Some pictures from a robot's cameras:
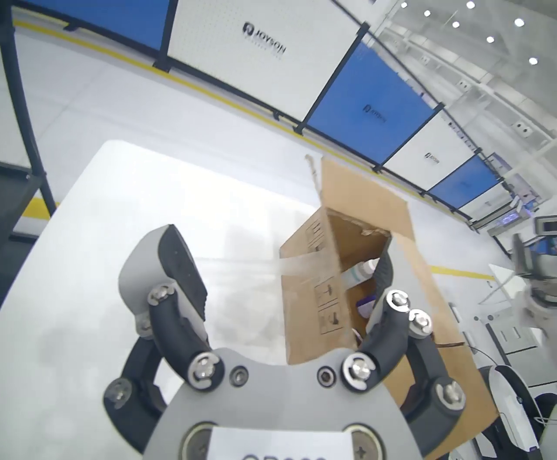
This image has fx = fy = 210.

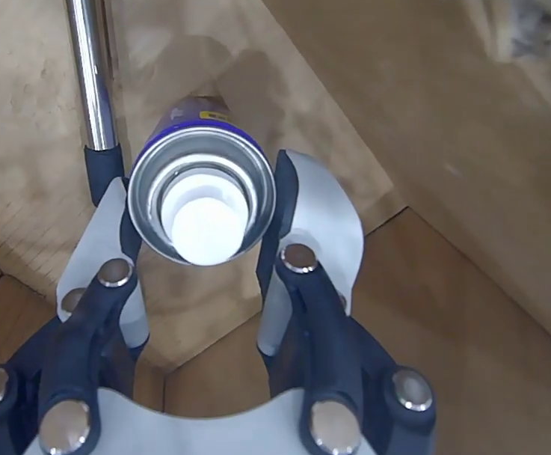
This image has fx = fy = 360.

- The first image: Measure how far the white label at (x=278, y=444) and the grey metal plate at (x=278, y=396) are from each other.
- 1 cm
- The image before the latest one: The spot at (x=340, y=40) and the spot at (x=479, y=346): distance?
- 316 cm
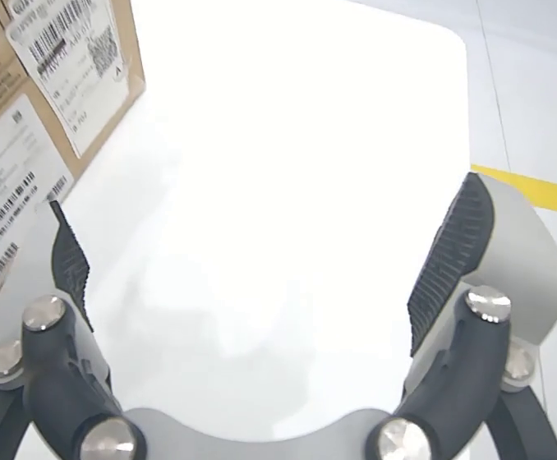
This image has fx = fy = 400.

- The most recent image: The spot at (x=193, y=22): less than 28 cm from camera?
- No
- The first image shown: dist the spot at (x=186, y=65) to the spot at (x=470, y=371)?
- 265 cm
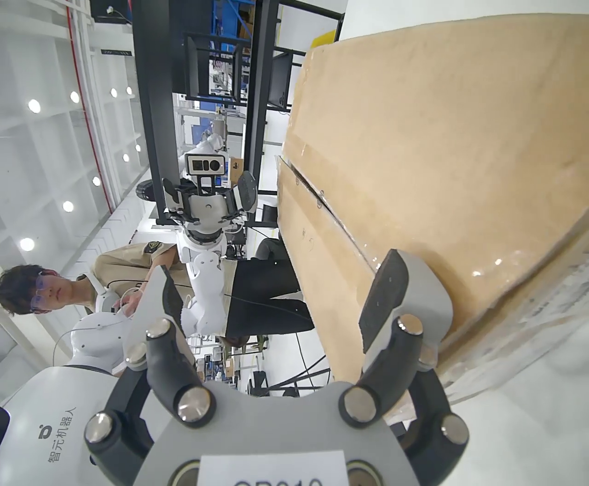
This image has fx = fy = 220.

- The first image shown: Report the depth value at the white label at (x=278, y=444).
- 5 cm
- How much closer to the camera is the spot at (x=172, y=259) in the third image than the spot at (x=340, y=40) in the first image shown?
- 152 cm
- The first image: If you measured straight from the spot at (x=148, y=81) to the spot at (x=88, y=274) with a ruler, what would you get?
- 204 cm
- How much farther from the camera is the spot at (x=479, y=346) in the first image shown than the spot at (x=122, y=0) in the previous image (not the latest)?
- 157 cm
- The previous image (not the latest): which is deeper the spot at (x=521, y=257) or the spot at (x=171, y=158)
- The spot at (x=171, y=158)
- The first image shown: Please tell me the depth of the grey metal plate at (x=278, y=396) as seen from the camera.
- 5 cm
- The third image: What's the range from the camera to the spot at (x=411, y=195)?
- 32 cm
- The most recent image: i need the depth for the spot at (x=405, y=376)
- 6 cm
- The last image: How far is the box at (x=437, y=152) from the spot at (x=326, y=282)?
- 13 cm
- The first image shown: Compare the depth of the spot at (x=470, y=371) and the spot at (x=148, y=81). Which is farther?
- The spot at (x=148, y=81)
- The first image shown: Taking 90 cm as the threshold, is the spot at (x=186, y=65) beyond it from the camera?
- Yes
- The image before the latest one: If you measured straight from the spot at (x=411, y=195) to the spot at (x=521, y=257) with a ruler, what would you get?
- 25 cm
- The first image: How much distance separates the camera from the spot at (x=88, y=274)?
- 28 cm
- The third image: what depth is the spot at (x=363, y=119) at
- 35 cm
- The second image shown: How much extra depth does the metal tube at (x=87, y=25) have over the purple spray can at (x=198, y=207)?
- 5 cm
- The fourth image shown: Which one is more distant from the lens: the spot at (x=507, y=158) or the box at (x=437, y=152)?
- The box at (x=437, y=152)
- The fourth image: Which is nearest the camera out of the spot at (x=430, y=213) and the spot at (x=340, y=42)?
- The spot at (x=430, y=213)
